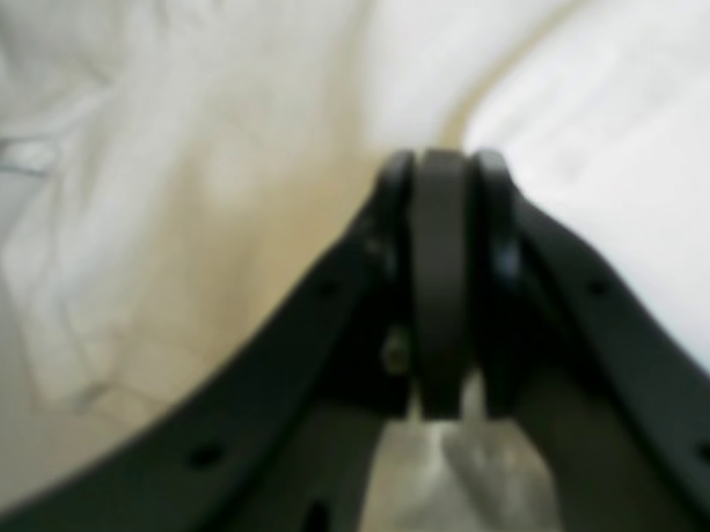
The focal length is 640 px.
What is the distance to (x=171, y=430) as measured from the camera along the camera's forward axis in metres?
0.068

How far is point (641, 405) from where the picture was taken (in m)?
0.062

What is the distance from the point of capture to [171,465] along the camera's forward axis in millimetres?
63

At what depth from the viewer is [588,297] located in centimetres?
7.8

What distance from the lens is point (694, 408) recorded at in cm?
6.1

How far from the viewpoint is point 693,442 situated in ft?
0.187
